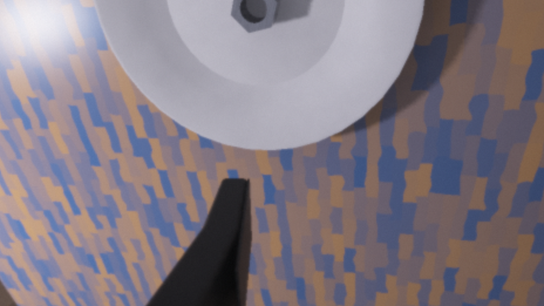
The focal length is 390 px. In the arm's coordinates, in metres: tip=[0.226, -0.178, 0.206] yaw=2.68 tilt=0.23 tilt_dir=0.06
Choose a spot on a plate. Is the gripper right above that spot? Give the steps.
Plate: at (283, 67)
Going straight down, the gripper lands at: (386, 39)
Offset right in the image ≈ -0.078 m
Offset up in the image ≈ -0.031 m
Image right, in the arm's axes = (cos(yaw), sin(yaw)) = (cos(2.68), sin(2.68)) = (-0.895, 0.445)
Image up, in the arm's axes = (-sin(yaw), cos(yaw)) = (-0.445, -0.895)
Move = offset right · image right + offset up · image up = -0.078 · (-0.895, 0.445) + (-0.031) · (-0.445, -0.895) = (0.084, -0.007) m
New position = tip + move = (0.226, -0.178) + (0.084, -0.007) = (0.310, -0.185) m
Length of the move = √(0.084² + (-0.007)²) = 0.084 m
Lined up (within 0.02 m)? 0.084 ≥ 0.02, so no
